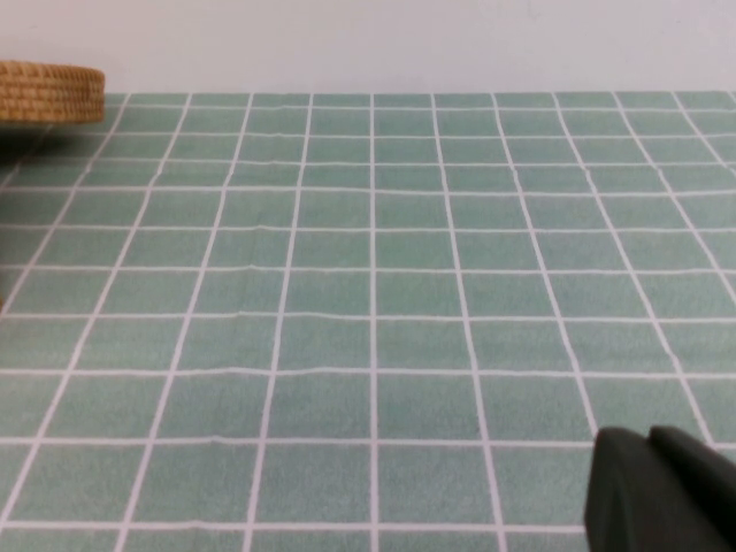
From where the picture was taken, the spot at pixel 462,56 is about 22.9 inches away.
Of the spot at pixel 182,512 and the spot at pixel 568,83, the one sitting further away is the spot at pixel 568,83.
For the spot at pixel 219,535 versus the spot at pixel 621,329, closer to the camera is the spot at pixel 219,535.
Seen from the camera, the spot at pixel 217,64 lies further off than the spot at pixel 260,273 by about 7.1 inches.
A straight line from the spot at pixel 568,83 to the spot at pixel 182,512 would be 19.3 inches long.
